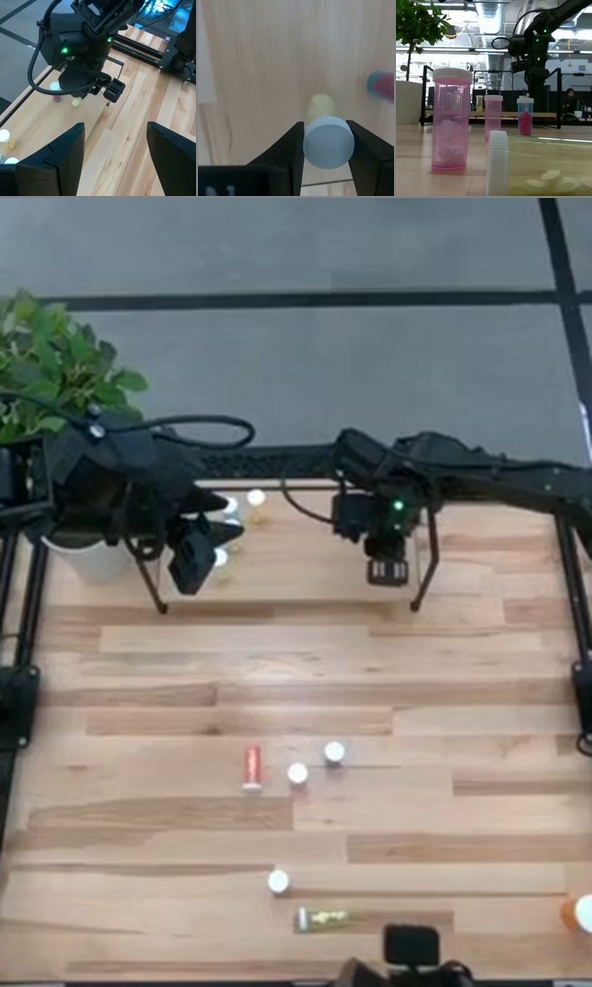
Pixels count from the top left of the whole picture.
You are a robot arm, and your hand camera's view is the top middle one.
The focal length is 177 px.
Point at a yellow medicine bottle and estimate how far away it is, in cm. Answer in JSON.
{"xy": [320, 103], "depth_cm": 14.2}
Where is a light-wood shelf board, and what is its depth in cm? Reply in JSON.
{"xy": [265, 60], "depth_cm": 13.6}
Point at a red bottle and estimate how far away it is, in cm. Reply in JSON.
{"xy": [390, 86], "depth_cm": 11.9}
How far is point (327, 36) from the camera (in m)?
0.14
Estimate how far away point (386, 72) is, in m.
0.14
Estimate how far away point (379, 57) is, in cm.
14.5
